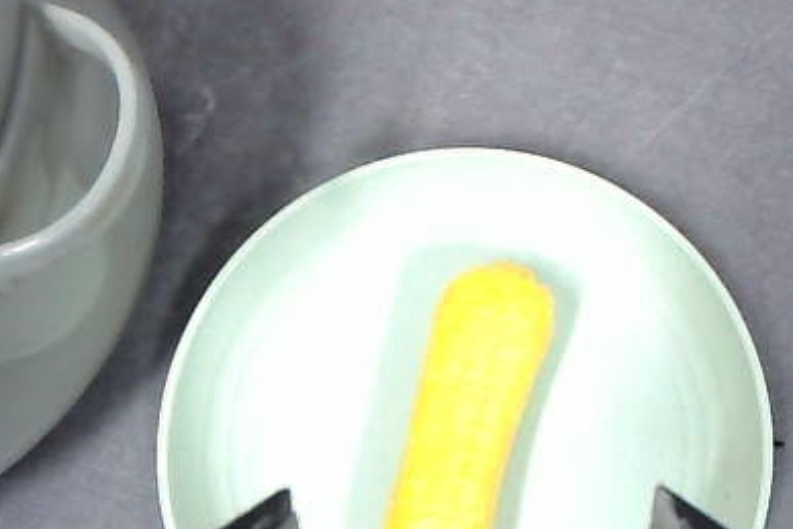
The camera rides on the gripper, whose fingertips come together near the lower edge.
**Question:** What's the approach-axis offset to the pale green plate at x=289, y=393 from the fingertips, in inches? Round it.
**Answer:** 7

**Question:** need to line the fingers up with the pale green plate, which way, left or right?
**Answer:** left

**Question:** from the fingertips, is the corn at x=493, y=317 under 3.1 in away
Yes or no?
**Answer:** No.

